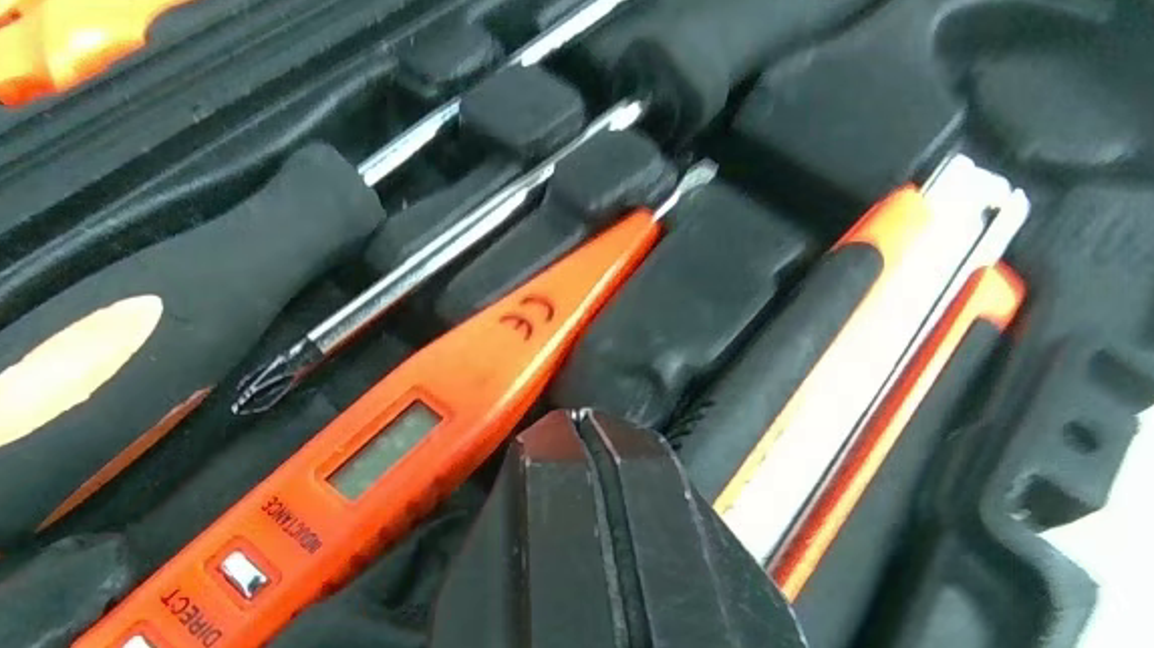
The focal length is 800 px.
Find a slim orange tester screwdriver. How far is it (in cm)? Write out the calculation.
Pixel: (373, 494)
Endpoints: (329, 421), (417, 518)
Apparent size = √((417 - 329)² + (518 - 421)²) = 131 px
Physical size ≈ 1.7 cm
Depth = focal length · physical size / apparent size = 800 · 1.7 / 131 = 10.4 cm
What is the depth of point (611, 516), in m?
0.07
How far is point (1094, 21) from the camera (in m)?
0.16
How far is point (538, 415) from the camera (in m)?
0.11
